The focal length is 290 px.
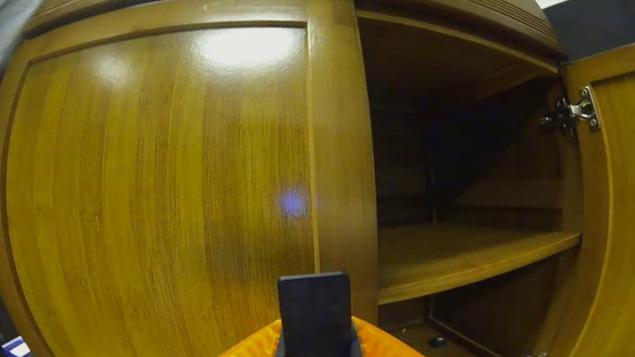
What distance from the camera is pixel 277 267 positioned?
135mm

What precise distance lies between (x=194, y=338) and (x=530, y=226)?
37.9 cm

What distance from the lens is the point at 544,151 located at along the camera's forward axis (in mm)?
261

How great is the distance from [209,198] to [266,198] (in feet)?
0.091

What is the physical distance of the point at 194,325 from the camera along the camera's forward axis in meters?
0.121

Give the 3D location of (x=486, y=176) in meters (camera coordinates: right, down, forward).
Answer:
(0.258, -0.006, 0.377)

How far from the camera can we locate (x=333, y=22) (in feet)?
0.487

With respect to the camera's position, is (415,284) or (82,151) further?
(415,284)

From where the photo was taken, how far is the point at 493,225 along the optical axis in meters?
0.351

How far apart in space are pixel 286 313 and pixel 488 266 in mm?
164

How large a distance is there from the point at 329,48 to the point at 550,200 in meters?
0.312

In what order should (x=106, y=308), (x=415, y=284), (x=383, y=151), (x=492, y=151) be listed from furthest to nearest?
(x=383, y=151) → (x=492, y=151) → (x=415, y=284) → (x=106, y=308)

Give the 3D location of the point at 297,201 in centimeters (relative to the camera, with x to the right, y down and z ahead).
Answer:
(-1.0, 1.3, 13.9)

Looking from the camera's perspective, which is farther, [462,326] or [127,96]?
[462,326]

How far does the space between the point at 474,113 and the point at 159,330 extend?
486mm

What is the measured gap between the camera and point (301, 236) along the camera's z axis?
0.139 metres

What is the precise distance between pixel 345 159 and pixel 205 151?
0.070m

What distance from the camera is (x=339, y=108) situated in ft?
0.473

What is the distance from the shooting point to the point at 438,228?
1.373 feet

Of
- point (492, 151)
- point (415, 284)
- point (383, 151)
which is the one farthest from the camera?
point (383, 151)

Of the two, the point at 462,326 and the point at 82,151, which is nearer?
the point at 82,151

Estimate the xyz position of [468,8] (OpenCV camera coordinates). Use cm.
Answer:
(12.5, -16.2, 16.9)

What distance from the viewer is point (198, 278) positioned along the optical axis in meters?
0.124
